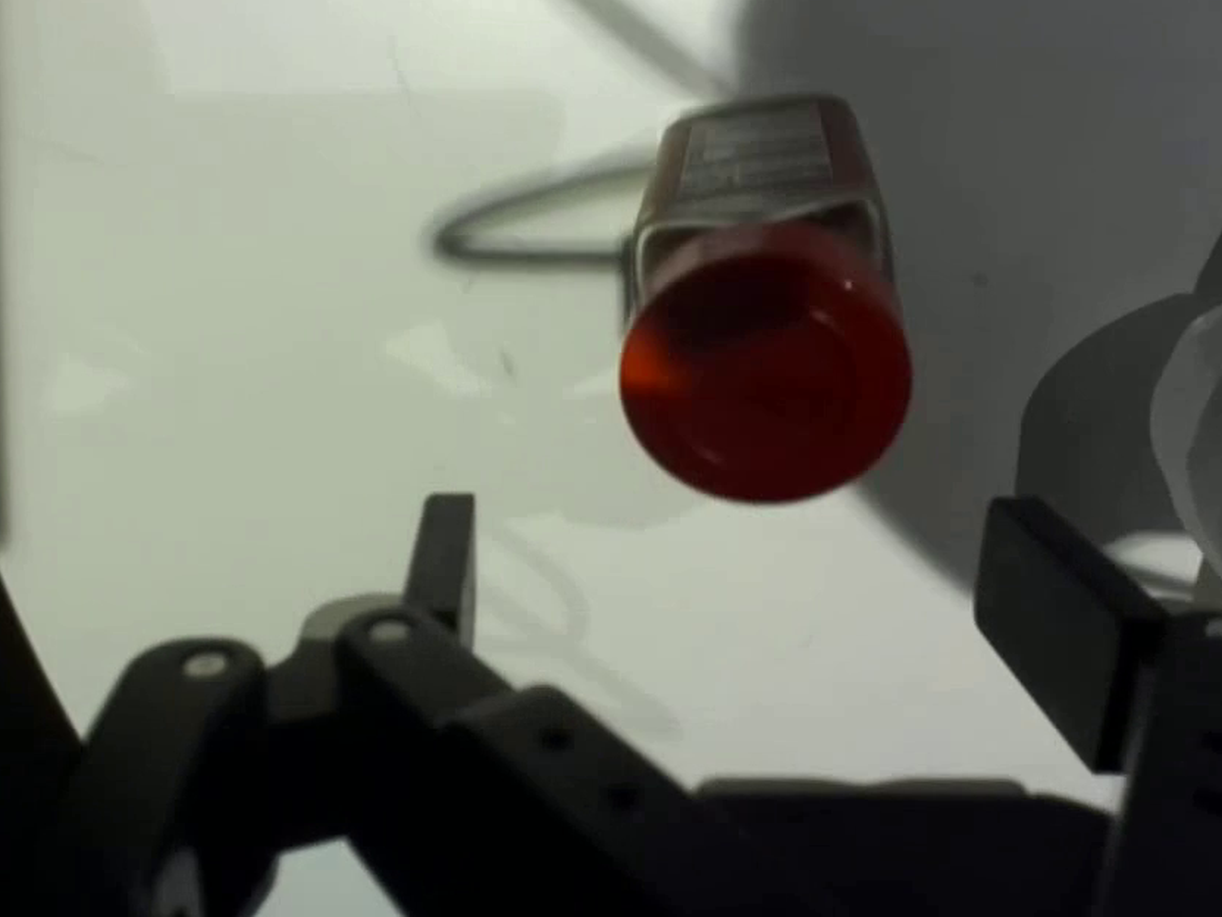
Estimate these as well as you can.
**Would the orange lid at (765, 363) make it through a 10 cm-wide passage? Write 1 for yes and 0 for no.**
1

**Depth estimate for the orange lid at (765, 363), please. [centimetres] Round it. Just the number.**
16

